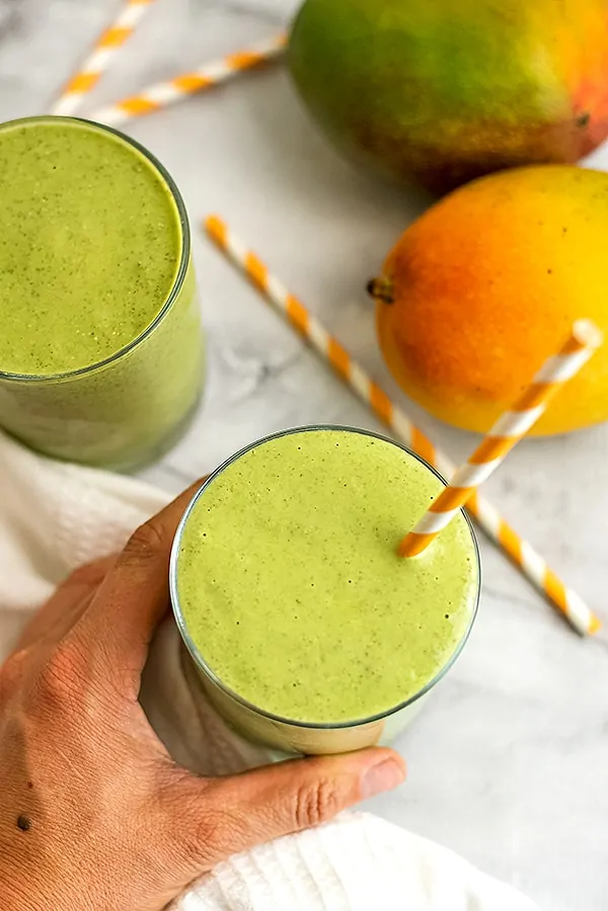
What's the grasp width for the glass rim at x=236, y=694? Tell me briefly.
=> It's about 8.0 centimeters across.
Can the hand, opened 20 centimeters, get around the glass at x=285, y=726? Reply YES or NO.
=> YES
